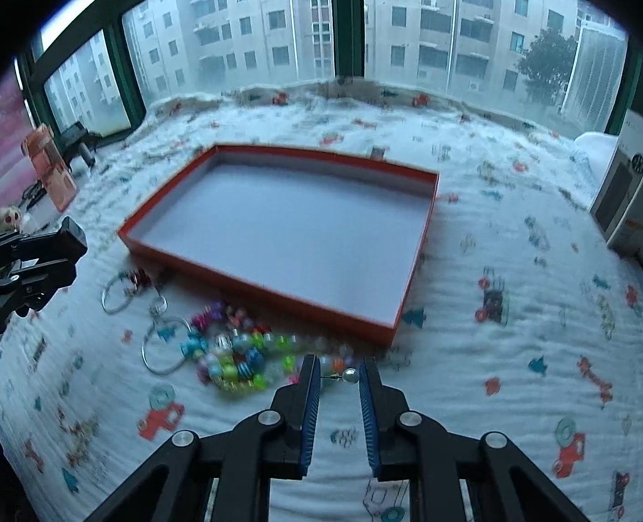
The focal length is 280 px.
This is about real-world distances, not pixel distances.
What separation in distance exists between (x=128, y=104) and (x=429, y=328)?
898 millimetres

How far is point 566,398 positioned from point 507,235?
169mm

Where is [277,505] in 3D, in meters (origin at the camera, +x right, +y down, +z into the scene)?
(-0.028, 0.137, 0.115)

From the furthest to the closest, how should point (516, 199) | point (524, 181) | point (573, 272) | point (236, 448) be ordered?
point (524, 181), point (516, 199), point (573, 272), point (236, 448)

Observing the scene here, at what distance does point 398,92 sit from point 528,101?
0.916 feet

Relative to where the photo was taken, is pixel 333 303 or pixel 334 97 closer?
pixel 333 303

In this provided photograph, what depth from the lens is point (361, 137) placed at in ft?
1.27

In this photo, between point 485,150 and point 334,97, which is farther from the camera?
point 334,97

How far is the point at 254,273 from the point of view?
23.2 cm

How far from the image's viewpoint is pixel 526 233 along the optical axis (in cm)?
24.2

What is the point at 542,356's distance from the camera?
0.512ft

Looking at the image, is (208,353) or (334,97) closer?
(208,353)

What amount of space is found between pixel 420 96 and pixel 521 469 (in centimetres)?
56.7

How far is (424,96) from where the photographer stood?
450mm

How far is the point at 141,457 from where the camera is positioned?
131 millimetres

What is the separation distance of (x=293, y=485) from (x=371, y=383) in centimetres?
9.9

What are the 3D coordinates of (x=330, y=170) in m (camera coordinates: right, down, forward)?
(0.009, -0.106, 0.319)

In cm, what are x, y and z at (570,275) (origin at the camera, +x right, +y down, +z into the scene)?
(24.7, 0.7, 20.1)

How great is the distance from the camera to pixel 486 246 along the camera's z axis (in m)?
0.23

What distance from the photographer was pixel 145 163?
0.43 meters

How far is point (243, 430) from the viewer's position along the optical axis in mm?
64

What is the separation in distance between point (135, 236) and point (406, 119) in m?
0.44

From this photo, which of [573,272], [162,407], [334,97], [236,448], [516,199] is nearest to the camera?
[236,448]
